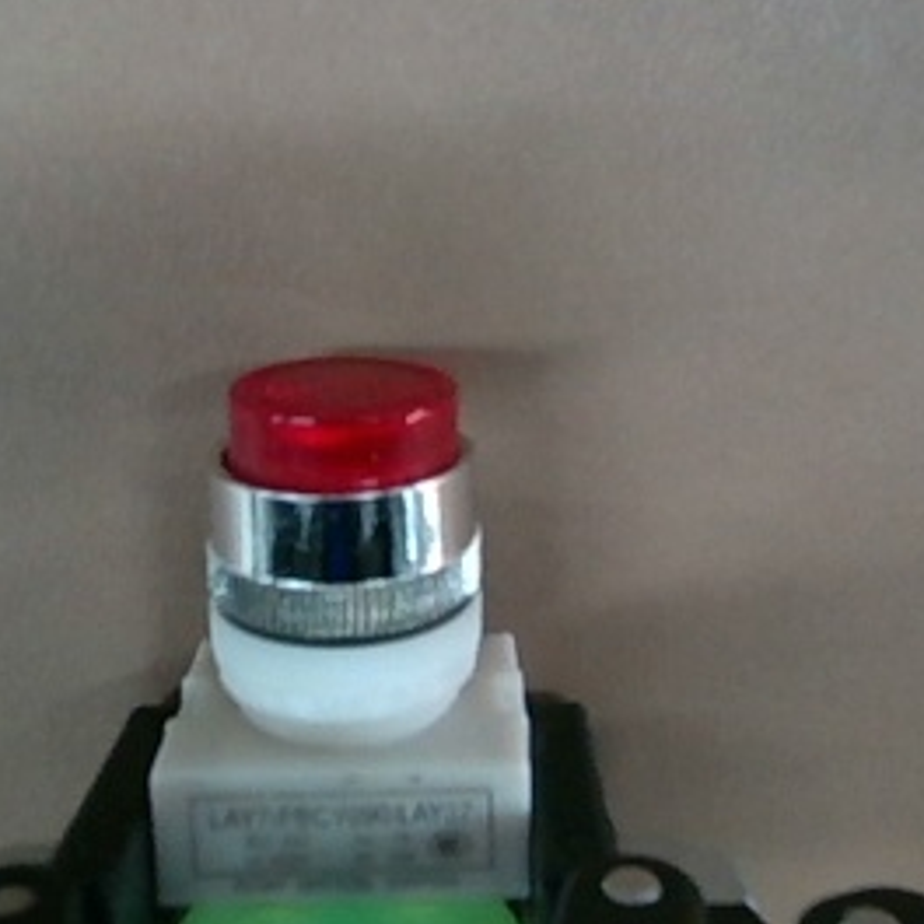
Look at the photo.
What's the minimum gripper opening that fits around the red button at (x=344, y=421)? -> about 0.022 meters
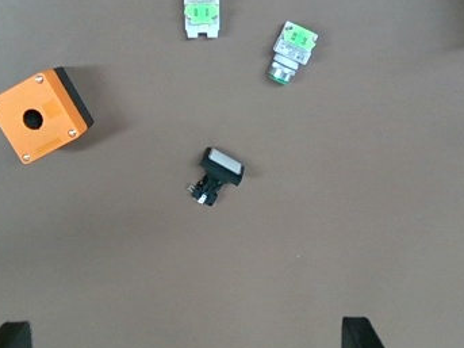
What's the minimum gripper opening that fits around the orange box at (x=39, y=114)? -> about 0.088 meters
